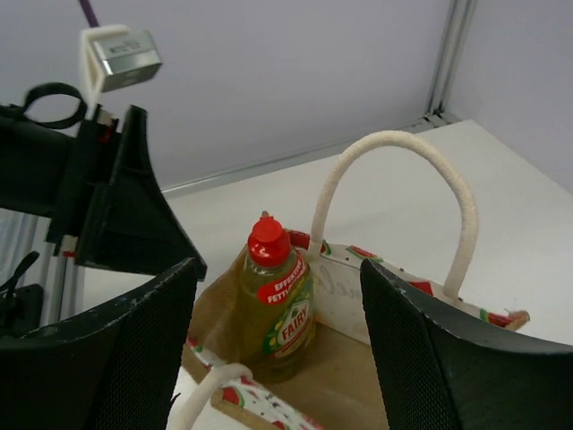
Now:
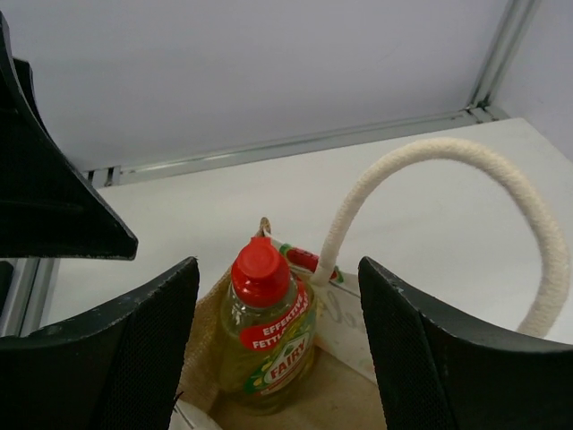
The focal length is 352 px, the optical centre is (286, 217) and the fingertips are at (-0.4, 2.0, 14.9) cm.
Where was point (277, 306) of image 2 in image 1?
[283, 266]
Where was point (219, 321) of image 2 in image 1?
[240, 288]
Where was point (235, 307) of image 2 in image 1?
[252, 271]
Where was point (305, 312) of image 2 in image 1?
[304, 276]
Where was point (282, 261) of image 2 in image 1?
[283, 231]
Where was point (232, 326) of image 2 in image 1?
[250, 287]
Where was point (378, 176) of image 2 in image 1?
[345, 163]
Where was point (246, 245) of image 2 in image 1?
[257, 222]
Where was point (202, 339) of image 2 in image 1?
[226, 307]
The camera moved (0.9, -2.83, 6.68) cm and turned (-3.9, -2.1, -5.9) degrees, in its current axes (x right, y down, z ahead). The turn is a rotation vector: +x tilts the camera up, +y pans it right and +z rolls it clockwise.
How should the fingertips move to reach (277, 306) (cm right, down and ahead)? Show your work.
Match in image 1: (283, 266)
Lens distortion: small
Without the rotation = (283, 266) rotated by (3.9, 2.1, 5.9) degrees = (292, 242)
Disparity in y = 242 − 306 = -64 px
Pixels from centre = 242 − 217 = 25 px
Depth = (focal length × move down − pixels from centre × move ahead) / disparity = (352 × (-2.83) − 25 × 6.68) / (-64) = (-996.16 − 167) / (-64) = -1163.16 / (-64) = 18.2 cm
Right of the camera = (x − centre x) × depth / focal length = (277 − 286) × 18.2 / 352 = -0.5 cm
Down from the camera = (y − centre y) × depth / focal length = (306 − 217) × 18.2 / 352 = 4.6 cm
Offset = (right, down, depth) − fingertips = (-0.5, 4.6, 18.2) − (-0.4, 2.0, 14.9) = (-0.1, 2.6, 3.3) cm
Between the fingers? no
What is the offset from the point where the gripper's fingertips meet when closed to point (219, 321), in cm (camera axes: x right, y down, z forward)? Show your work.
Match in image 1: (240, 288)
Lens distortion: small
Without the rotation = (240, 288) rotated by (3.9, 2.1, 5.9) degrees = (248, 259)
Disparity in y = 259 − 321 = -62 px
Pixels from centre = 259 − 217 = 42 px
Depth = (focal length × move down − pixels from centre × move ahead) / disparity = (352 × (-2.83) − 42 × 6.68) / (-62) = (-996.16 − 280.56) / (-62) = -1276.72 / (-62) = 20.6 cm
Right of the camera = (x − centre x) × depth / focal length = (219 − 286) × 20.6 / 352 = -3.9 cm
Down from the camera = (y − centre y) × depth / focal length = (321 − 217) × 20.6 / 352 = 6.1 cm
Offset = (right, down, depth) − fingertips = (-3.9, 6.1, 20.6) − (-0.4, 2.0, 14.9) = (-3.5, 4.1, 5.7) cm
Between the fingers? no
